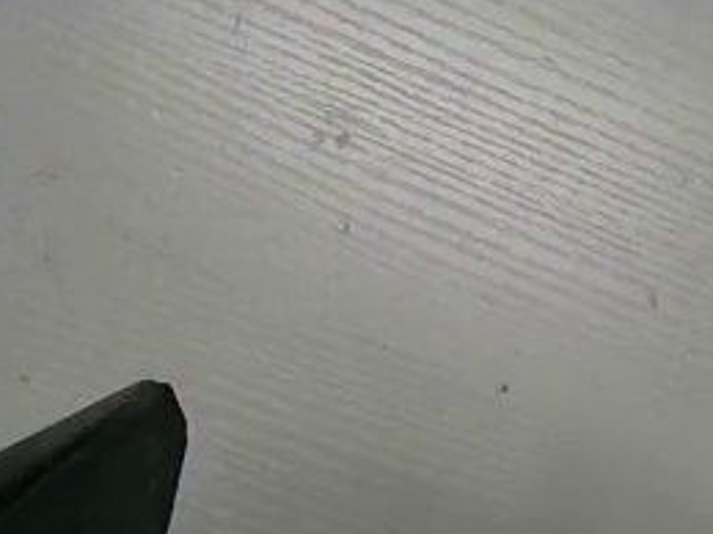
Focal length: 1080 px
How far are the point at column 262, row 474 and the point at column 598, row 127 from each other? Give it in inches. Answer: approx. 4.9 in
what's the real distance the point at column 92, row 469 to the point at column 108, row 12
Give it in inches. Answer: approx. 7.7 in
I'm trying to tell which is farther from the camera, the point at column 229, row 370 or the point at column 92, row 469. Answer: the point at column 229, row 370
Is the point at column 607, row 86 in excess of 20 in from the lens? Answer: no
At what distance from the camera does the point at column 108, row 12 appear? Give it in inches. Answer: approx. 11.6 in
Give the 3D distance separating the point at column 607, row 86 and the point at column 194, row 15. Give it in inches. Answer: approx. 4.3 in
Find the distance between the point at column 598, row 127 and the camera. Give it in inches. Answer: approx. 10.9 in
